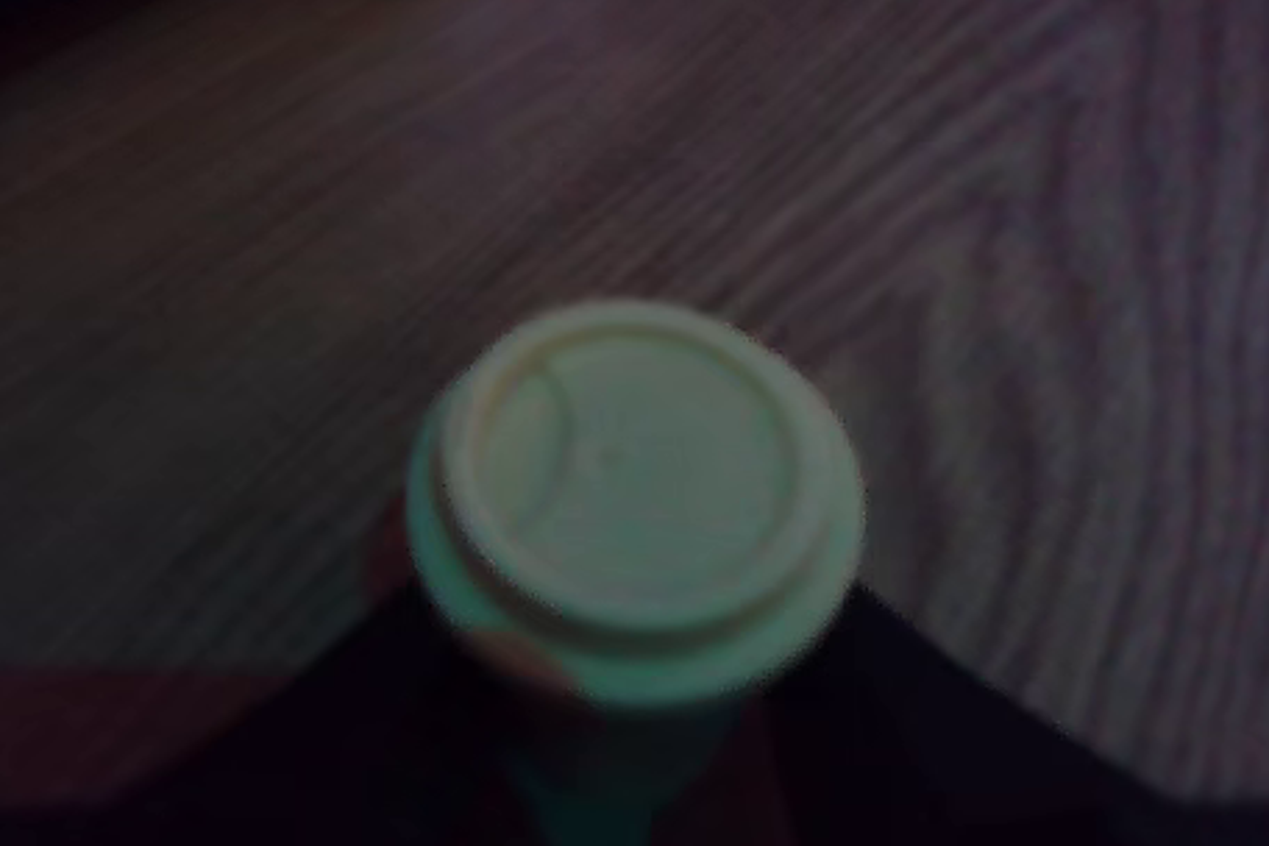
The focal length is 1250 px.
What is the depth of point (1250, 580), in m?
0.143
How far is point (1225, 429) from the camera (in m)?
0.157
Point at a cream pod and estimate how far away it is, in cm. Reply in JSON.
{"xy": [635, 493], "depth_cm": 9.7}
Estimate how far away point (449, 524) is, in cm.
9.6
